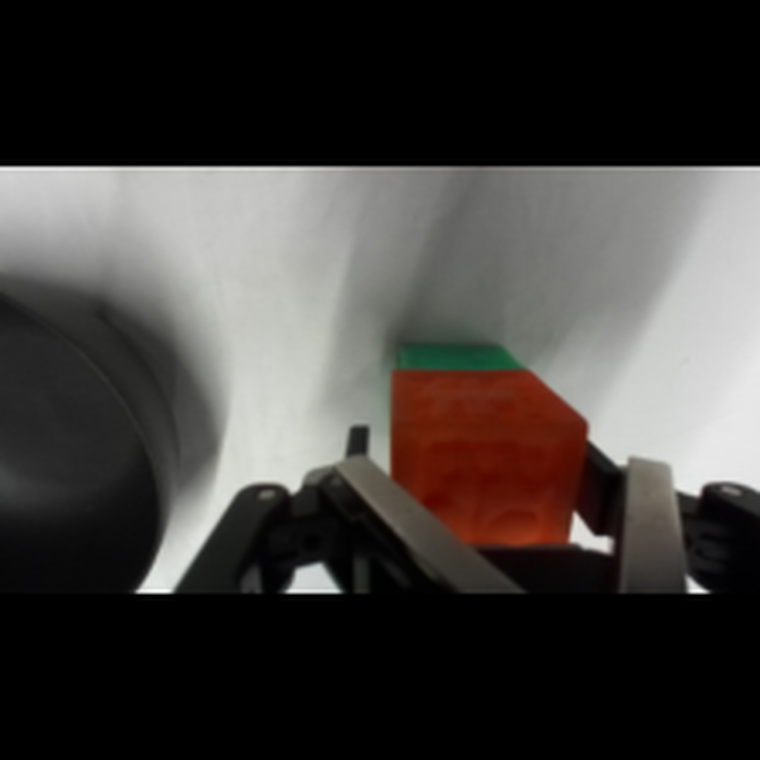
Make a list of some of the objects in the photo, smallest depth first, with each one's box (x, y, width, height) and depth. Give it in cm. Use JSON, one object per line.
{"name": "green block", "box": [397, 346, 129, 24], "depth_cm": 18.5}
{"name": "black bowl", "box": [0, 282, 176, 312], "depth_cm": 22.6}

